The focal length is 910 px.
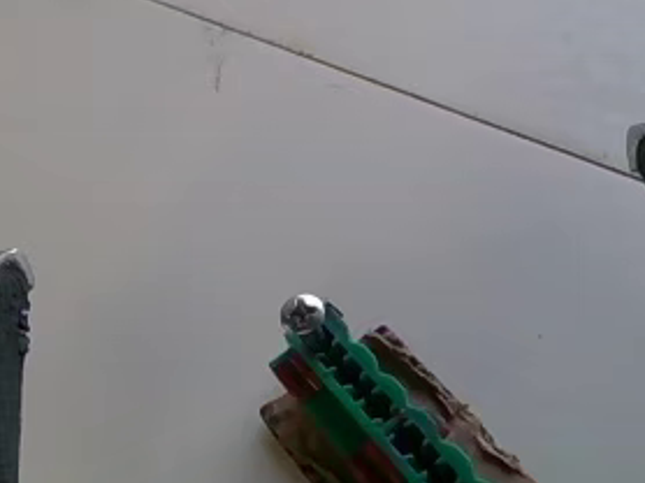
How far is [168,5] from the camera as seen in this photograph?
18.8 centimetres

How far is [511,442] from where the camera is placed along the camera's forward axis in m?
0.132

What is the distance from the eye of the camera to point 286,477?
13.3 centimetres

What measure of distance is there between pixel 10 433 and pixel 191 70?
10.2 centimetres

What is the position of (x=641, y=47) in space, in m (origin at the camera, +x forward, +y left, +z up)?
(0.169, -0.058, 0.035)

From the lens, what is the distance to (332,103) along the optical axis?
0.558 feet

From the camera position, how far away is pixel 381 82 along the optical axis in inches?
6.77

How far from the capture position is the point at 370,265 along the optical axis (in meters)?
0.149

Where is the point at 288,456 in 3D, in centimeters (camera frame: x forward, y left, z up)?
(13.5, 0.5, -3.1)

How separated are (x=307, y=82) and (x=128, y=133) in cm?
3.5

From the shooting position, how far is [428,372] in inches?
5.37

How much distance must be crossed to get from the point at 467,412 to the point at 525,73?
0.068 metres

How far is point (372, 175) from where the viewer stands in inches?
6.29

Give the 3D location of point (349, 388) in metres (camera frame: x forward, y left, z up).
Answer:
(0.131, -0.003, -0.021)

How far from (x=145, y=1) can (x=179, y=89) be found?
0.090 ft

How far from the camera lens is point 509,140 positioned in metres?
0.161

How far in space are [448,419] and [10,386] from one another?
65 millimetres
